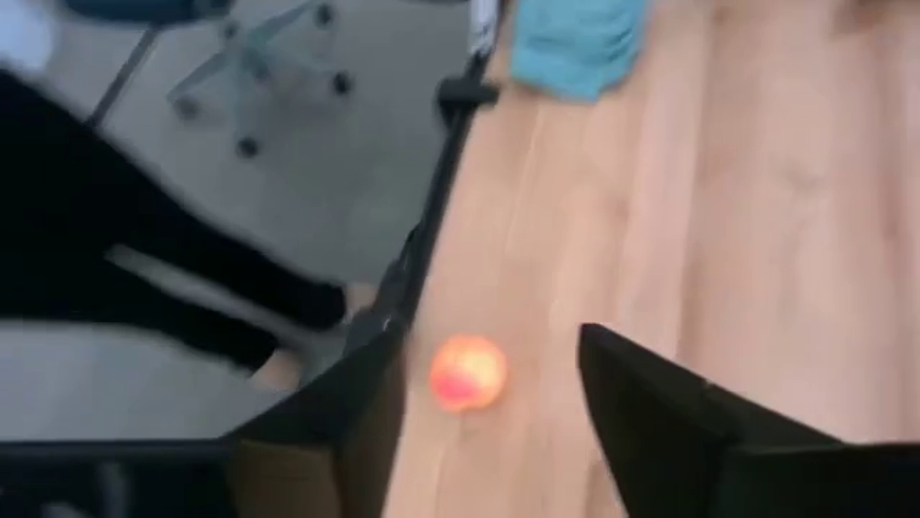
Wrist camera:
### Lateral alignment with the folded teal cloth seen at [578, 42]: which direction should the gripper move?
[1] left [2] right
[2] right

### i'm wondering: would 41 cm forward take the fingertips past the small round peach-orange toy fruit seen at [467, 370]?
[1] No [2] Yes
[2] Yes

### How should the small round peach-orange toy fruit seen at [467, 370] be displaced, using the camera's left/right, up/down and forward/back directions, so that it sits where the folded teal cloth seen at [578, 42] is?
[1] 10.4 cm left; 27.2 cm down; 11.4 cm forward [2] 10.4 cm right; 27.2 cm up; 11.4 cm forward [3] 10.4 cm left; 27.2 cm up; 11.4 cm forward [4] 10.4 cm right; 27.2 cm down; 11.4 cm forward
[2] 10.4 cm right; 27.2 cm up; 11.4 cm forward

